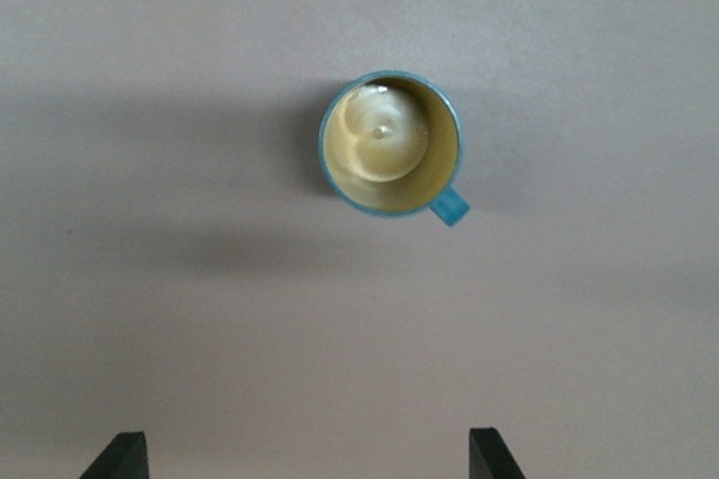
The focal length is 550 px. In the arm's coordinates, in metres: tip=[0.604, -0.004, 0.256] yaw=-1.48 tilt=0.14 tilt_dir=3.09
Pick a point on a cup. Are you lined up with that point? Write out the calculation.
Cup: at (391, 136)
Where the gripper would land: (335, 228)
Gap right in the picture ≈ 0.042 m
Gap up in the picture ≈ 0.069 m
Picture right, in the arm's axes = (cos(yaw), sin(yaw)) = (cos(-1.48), sin(-1.48)) = (0.091, -0.996)
Picture up, in the arm's axes = (-sin(yaw), cos(yaw)) = (0.996, 0.091)
Move = gap right × picture right + gap up × picture up = 0.042 × (0.091, -0.996) + 0.069 × (0.996, 0.091) = (0.073, -0.036) m
Target = tip + move = (0.604, -0.004) + (0.073, -0.036) = (0.677, -0.040) m
Length of the move = √(0.073² + (-0.036)²) = 0.081 m
Lined up (within 0.02 m)? 0.081 ≥ 0.02, so no
